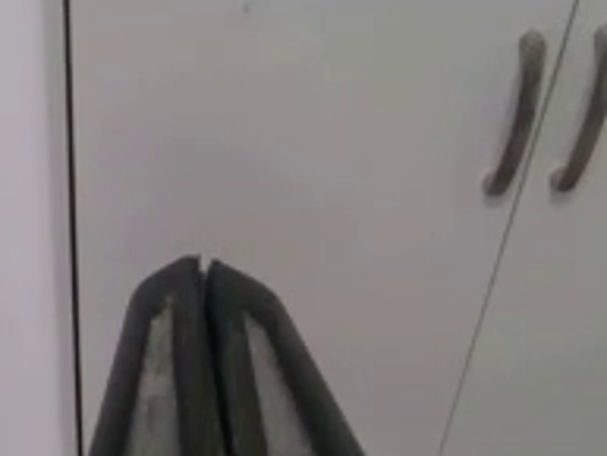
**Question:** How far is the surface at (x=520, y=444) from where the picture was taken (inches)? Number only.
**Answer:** 29.2

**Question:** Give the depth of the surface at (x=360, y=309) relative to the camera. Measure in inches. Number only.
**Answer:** 24.8

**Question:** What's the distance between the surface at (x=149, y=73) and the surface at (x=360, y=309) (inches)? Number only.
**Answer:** 8.1

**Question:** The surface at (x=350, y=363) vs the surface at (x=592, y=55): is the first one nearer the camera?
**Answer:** nope

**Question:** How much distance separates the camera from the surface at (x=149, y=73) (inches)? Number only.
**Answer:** 19.9

